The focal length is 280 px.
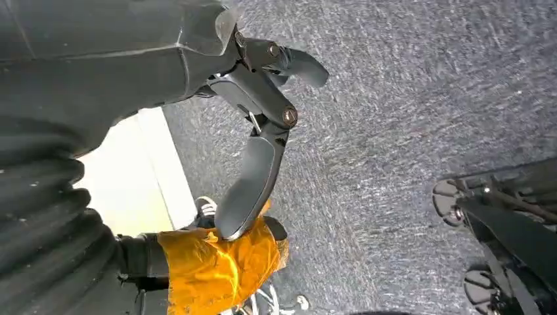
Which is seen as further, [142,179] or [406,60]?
[142,179]

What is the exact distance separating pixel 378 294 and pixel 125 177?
1109 mm

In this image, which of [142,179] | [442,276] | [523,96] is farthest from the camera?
[142,179]

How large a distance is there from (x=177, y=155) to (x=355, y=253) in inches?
40.32

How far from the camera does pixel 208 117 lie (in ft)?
3.79

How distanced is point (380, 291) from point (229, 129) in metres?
0.74

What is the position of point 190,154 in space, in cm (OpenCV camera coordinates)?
(-44.2, -2.1, 133.3)

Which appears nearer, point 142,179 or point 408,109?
point 408,109

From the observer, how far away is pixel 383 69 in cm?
60.0

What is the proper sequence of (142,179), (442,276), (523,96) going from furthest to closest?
(142,179) → (442,276) → (523,96)

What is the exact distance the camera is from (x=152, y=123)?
1.36 meters

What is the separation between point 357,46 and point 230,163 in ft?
2.22

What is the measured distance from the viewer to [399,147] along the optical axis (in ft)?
2.04

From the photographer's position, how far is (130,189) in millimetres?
1250

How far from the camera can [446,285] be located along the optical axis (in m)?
0.63

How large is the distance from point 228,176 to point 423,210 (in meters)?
0.76

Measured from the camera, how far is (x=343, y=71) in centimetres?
66.6

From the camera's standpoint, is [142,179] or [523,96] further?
[142,179]

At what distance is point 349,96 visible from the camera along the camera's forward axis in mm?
674

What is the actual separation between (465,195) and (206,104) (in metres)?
0.95

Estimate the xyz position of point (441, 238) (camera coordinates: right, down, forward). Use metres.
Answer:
(0.344, 0.174, 0.609)

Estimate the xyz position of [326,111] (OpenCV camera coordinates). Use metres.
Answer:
(0.112, -0.124, 0.730)

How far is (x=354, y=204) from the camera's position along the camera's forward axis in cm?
74.4
